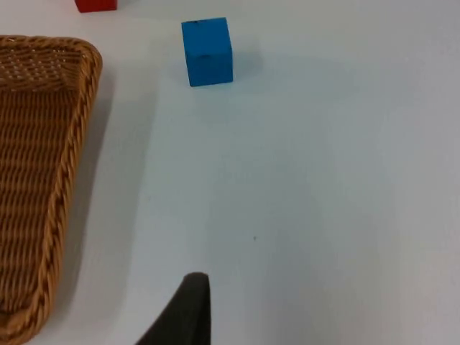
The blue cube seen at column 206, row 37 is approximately 4.7 cm in width.
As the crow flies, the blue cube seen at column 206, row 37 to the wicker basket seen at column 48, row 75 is 17.1 cm.
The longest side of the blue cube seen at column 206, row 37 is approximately 6.7 cm.
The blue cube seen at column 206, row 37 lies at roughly 45.2 cm from the camera.
